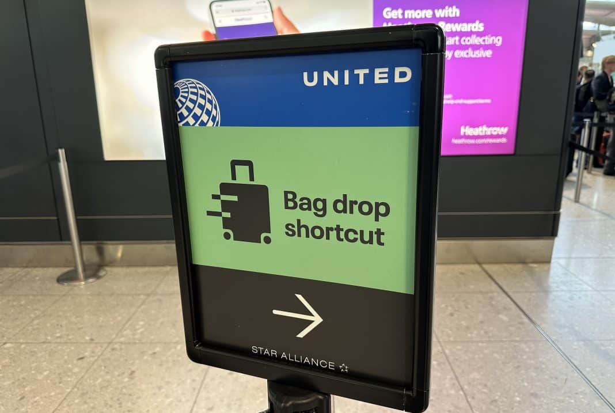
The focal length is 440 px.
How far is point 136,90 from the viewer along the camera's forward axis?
3.38 meters

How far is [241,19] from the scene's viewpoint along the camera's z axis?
324 cm

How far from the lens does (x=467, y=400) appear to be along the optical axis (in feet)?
6.75

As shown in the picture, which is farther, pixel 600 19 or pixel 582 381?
pixel 600 19

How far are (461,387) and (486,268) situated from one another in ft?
5.25

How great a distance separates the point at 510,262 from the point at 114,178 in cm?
328

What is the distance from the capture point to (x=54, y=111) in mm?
3463

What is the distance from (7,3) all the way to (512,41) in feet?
12.2

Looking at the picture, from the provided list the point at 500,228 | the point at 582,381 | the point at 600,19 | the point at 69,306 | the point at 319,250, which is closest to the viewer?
the point at 319,250

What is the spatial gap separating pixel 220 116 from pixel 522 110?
10.5 feet

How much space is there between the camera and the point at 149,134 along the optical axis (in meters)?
3.45

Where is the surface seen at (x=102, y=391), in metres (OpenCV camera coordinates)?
(-1.00, 0.90, 2.17)

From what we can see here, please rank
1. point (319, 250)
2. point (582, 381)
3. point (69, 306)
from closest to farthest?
point (319, 250), point (582, 381), point (69, 306)

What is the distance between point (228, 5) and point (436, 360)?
2730 millimetres

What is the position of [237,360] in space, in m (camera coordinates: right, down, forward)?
(-0.14, 0.30, 0.87)

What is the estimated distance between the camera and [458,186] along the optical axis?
3539 millimetres

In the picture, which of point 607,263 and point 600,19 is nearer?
point 607,263

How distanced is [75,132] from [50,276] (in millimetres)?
1164

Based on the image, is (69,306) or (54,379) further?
(69,306)

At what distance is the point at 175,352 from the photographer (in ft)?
8.14

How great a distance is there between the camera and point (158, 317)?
286 cm

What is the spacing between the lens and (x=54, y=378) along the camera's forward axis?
228cm

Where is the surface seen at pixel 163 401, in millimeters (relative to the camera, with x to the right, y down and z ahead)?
(-681, 919, 2096)
